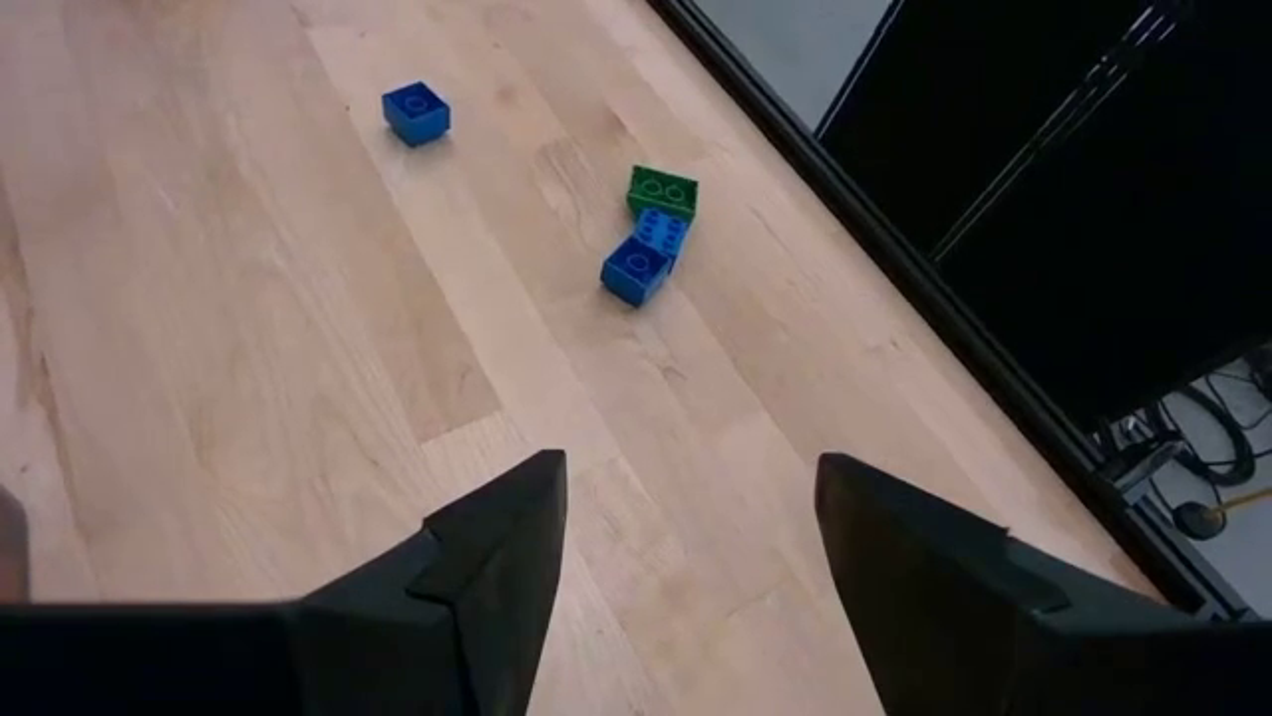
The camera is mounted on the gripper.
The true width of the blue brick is 4.1 centimeters.
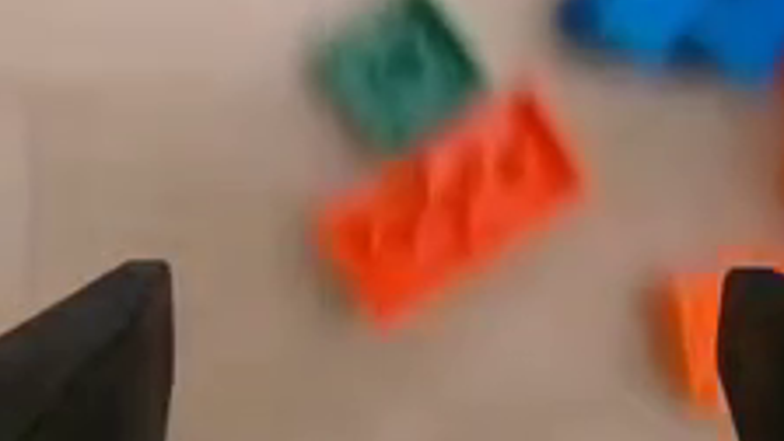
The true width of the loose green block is 3.6 centimeters.
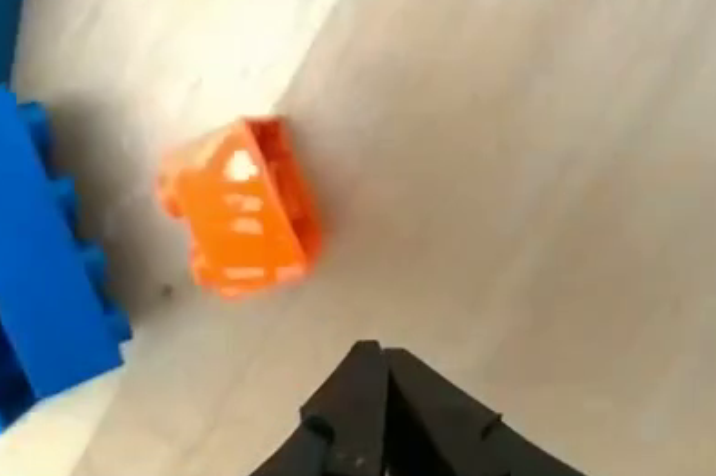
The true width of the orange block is 3.0 centimeters.
